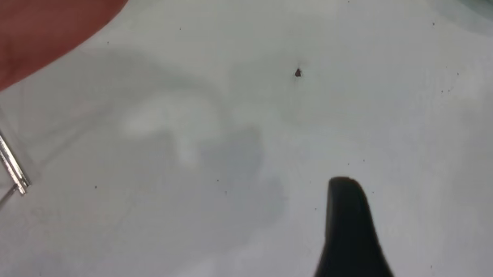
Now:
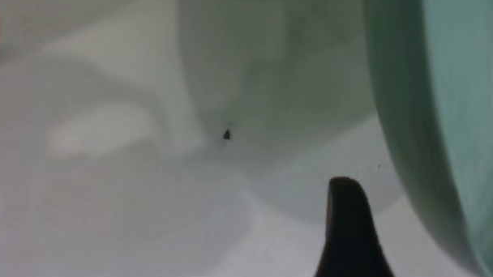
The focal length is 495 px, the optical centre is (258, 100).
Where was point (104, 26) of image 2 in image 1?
out of view
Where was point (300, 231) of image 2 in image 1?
[369, 158]
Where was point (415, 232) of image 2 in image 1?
[479, 155]
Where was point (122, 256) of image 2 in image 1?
[221, 183]
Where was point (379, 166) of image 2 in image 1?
[439, 97]
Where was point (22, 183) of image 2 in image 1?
[138, 128]
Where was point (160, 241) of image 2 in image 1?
[249, 171]
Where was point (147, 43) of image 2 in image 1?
[222, 5]
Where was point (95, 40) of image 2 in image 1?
[179, 7]
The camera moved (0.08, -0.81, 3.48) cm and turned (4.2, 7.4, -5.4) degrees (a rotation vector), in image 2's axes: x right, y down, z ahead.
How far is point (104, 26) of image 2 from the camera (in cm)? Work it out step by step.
In image 1: out of view, so can't triangulate
Depth by eye ~ 20.5 cm
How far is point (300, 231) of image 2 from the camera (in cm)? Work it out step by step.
In image 1: (369, 158)
Lens distortion: small
Corrected for the turn = (369, 158) rotated by (-4.2, -7.4, 5.4) degrees = (297, 201)
Parallax in y = 201 - 231 = -30 px
Pixels from centre = 201 - 100 = 101 px
Depth = (focal length * move down - pixels from centre * move ahead) / parallax = (495 * (-0.81) - 101 * 3.48) / (-30) = (-400.95 - 351.48) / (-30) = -752.43 / (-30) = 25.1 cm
